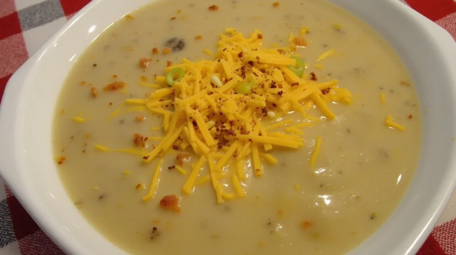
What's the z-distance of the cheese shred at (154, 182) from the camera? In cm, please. Its depth is about 17.1 centimetres.
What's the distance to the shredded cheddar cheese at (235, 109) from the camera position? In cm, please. About 17.4 centimetres from the camera.
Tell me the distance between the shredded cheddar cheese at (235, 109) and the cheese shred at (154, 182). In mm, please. Just about 35 millimetres.
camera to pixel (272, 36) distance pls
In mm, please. It's 213 millimetres away.
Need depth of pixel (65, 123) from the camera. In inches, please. About 7.6 inches.
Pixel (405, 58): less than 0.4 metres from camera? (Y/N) Y.
